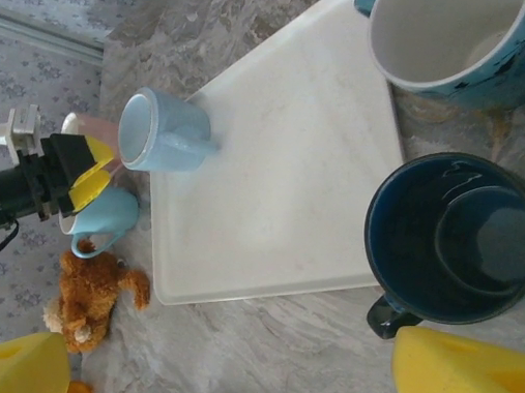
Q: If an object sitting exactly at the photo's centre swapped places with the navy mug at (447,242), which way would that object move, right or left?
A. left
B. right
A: B
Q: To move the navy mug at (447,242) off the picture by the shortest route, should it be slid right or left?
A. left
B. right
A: B
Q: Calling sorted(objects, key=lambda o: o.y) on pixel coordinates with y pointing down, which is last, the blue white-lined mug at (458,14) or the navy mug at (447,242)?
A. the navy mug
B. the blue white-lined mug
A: A
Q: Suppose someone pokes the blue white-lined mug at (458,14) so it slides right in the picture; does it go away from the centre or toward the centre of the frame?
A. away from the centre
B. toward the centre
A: A
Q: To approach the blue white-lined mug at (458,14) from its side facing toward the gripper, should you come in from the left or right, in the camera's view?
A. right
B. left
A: B
